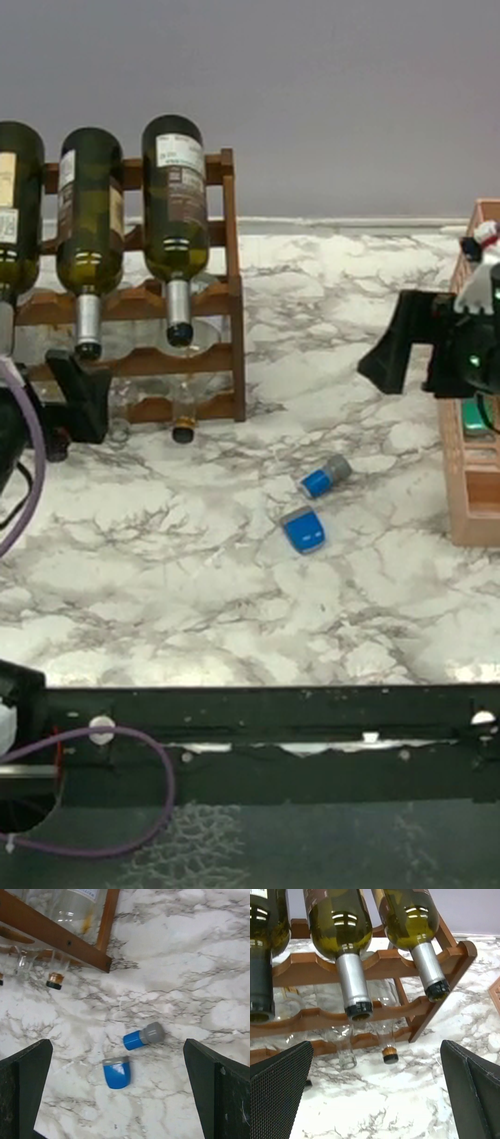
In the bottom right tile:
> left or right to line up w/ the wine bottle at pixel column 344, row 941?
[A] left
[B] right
A
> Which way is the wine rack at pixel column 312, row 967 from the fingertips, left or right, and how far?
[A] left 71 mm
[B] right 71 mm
A
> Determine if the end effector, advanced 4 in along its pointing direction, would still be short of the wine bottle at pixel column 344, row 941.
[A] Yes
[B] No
A
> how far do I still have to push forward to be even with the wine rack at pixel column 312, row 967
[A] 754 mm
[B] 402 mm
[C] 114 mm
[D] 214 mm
C
